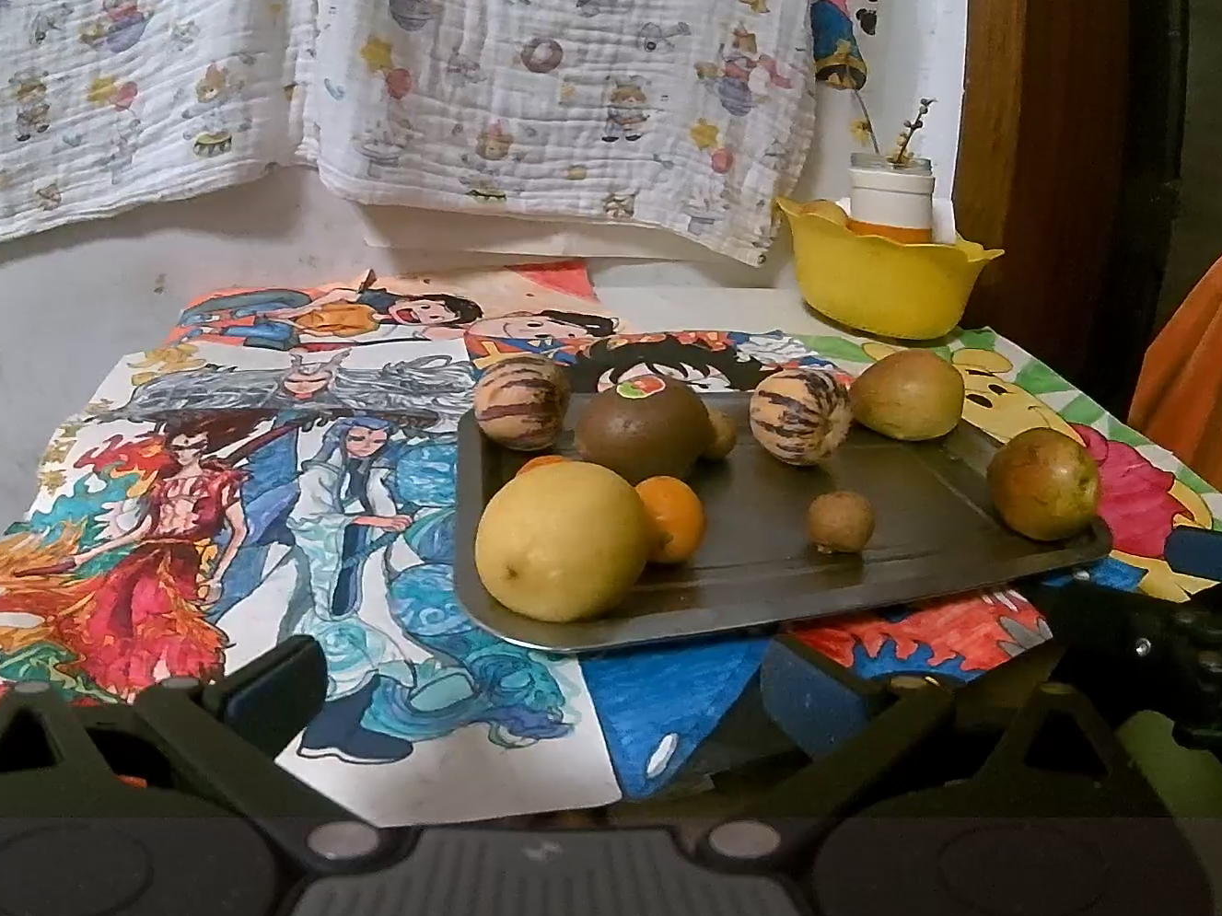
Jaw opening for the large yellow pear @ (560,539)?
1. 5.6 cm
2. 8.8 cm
1
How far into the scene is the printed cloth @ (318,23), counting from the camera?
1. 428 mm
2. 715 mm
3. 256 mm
1
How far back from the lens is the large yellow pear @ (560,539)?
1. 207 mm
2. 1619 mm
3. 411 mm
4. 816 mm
1
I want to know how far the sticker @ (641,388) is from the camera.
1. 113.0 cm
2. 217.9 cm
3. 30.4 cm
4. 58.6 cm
3
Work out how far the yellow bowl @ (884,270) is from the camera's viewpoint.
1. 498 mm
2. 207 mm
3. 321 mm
1
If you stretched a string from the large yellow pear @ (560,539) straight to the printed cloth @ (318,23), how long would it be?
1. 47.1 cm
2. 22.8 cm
1
